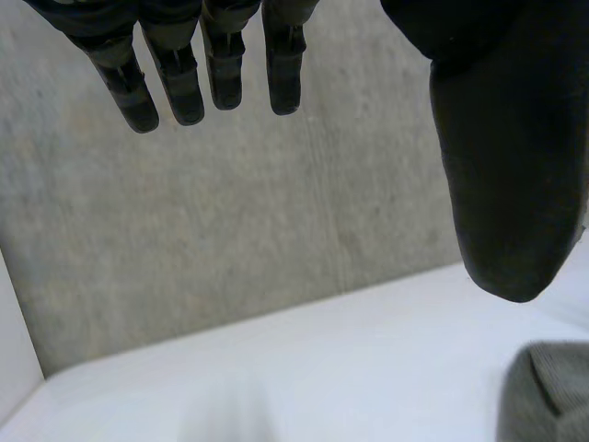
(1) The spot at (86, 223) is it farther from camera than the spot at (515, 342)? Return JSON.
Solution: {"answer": true}
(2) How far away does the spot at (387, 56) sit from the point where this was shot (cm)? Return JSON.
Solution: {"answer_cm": 69.0}
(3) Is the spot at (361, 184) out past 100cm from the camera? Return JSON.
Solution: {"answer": false}
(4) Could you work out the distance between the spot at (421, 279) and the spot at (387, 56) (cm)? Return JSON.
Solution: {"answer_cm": 44.0}
